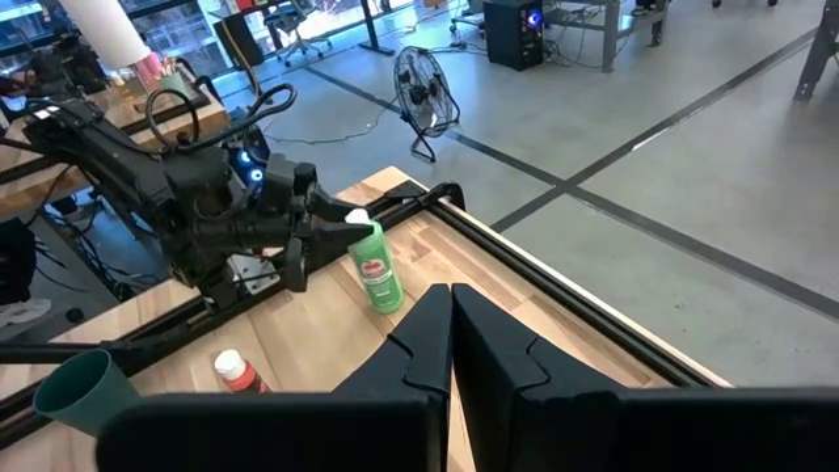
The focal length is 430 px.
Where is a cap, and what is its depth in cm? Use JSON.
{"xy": [231, 366], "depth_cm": 46.7}
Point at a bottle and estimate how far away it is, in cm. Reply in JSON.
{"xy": [371, 255], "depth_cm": 53.8}
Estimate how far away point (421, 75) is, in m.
2.541
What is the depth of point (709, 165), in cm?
207.0
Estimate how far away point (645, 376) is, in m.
0.463
